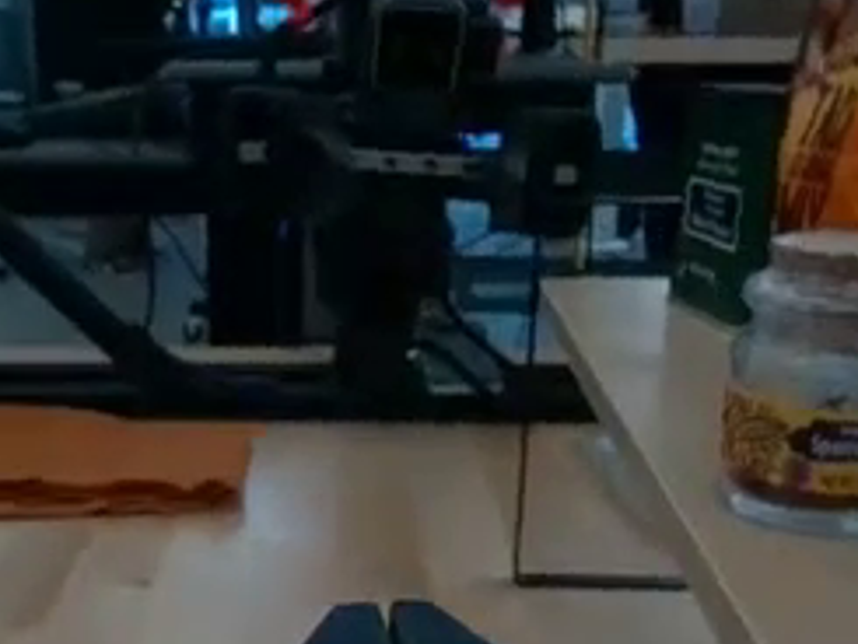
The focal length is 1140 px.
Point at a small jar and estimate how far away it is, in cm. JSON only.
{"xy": [821, 418], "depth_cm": 23.9}
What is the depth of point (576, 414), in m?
0.75
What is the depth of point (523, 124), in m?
0.56
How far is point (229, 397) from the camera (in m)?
0.77
